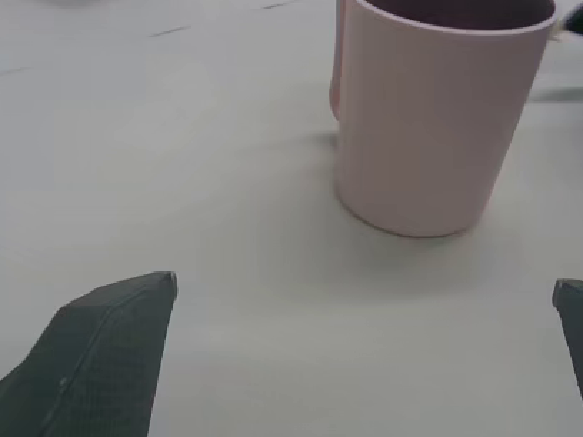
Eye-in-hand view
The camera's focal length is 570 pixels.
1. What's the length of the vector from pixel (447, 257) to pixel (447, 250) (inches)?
0.2in
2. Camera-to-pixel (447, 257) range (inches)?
9.1in
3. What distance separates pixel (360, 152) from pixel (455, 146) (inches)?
1.5in
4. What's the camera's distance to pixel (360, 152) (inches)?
9.0in
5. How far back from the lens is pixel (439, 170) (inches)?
8.6in
